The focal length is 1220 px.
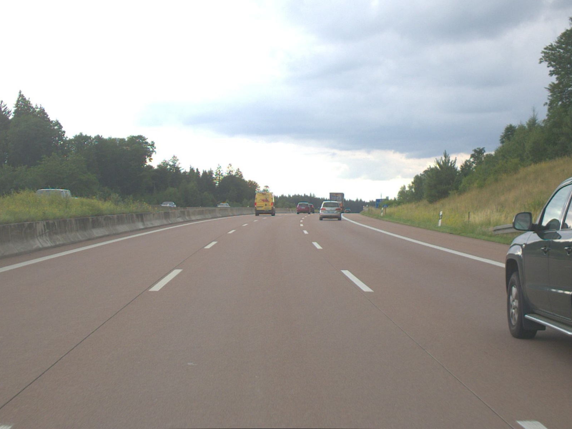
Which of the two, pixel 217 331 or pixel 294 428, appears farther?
pixel 217 331

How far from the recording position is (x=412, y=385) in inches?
395

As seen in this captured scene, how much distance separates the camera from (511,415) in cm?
875

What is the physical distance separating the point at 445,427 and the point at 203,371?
3.07 m

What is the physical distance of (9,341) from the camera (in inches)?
500

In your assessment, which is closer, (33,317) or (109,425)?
(109,425)

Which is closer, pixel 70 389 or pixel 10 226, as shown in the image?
pixel 70 389

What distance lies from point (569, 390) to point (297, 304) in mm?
7939

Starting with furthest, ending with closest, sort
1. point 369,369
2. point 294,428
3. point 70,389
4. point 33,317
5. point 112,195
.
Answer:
point 112,195 > point 33,317 > point 369,369 > point 70,389 > point 294,428

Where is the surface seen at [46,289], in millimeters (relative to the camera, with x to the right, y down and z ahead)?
(-3873, 1193, 19721)

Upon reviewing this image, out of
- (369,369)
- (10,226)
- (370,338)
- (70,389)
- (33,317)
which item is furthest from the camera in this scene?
(10,226)

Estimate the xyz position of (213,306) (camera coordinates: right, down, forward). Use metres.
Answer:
(-1.02, 1.28, 17.16)

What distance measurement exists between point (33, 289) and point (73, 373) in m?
9.61

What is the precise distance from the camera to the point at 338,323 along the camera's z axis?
49.4 ft

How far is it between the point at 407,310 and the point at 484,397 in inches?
287

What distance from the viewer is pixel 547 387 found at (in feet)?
33.1

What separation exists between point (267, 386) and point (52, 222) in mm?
27168

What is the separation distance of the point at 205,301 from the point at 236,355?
604cm

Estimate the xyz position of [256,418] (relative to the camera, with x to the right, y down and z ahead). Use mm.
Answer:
(-204, 1405, 8514)

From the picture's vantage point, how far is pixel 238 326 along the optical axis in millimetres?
14487

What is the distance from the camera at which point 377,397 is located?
30.9 ft

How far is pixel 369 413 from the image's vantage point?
8.72 meters

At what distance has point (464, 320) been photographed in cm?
1550
